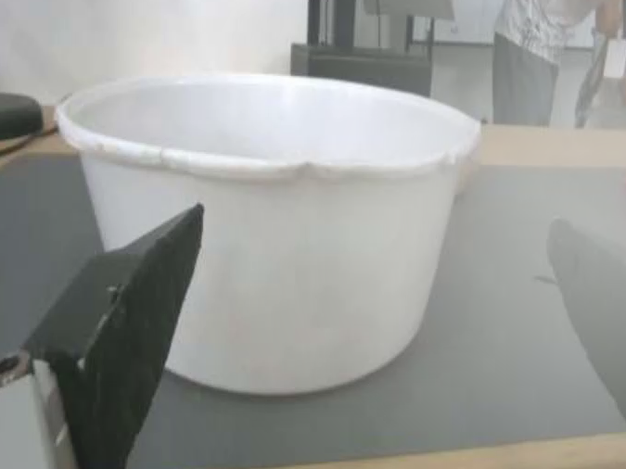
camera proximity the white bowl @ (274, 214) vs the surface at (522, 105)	white bowl @ (274, 214)
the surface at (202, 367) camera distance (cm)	21
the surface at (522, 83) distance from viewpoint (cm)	184
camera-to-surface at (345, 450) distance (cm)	19
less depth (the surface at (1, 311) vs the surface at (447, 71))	surface at (1, 311)
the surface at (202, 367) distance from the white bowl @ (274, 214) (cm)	7
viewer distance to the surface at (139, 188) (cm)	18
